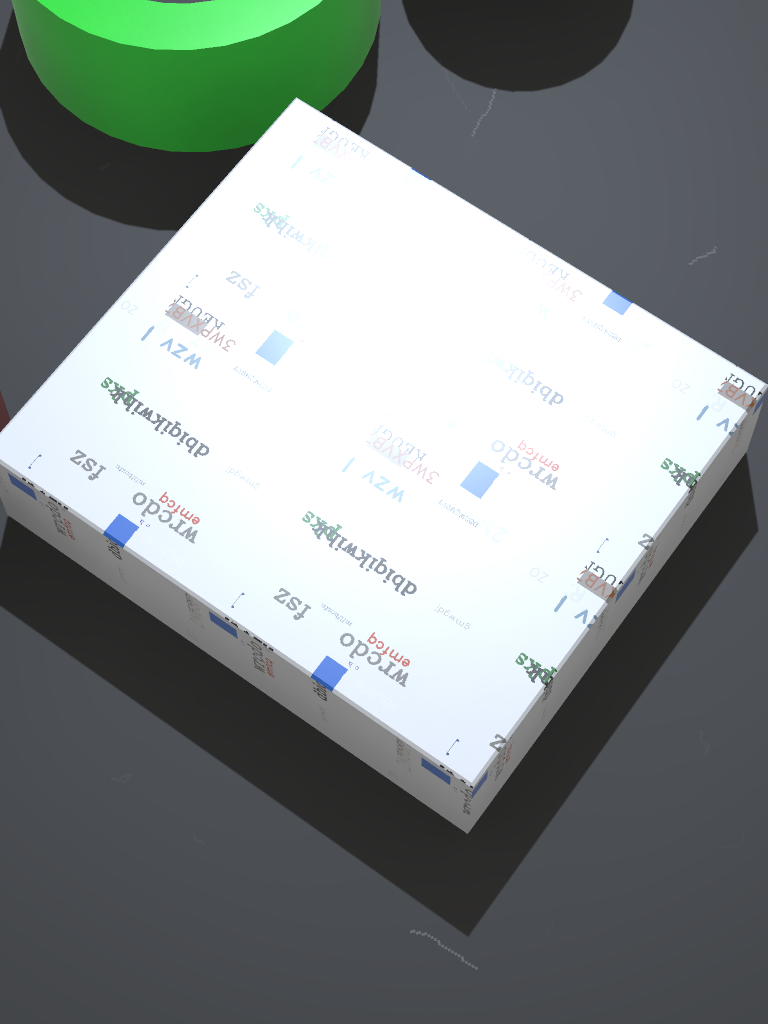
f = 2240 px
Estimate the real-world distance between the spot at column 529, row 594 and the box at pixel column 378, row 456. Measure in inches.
2.0 in
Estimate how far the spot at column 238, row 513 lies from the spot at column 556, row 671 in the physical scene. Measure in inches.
3.4 in
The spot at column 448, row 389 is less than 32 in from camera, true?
yes
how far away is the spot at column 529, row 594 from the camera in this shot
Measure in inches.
20.9 in
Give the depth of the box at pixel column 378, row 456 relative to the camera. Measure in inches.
21.5 in
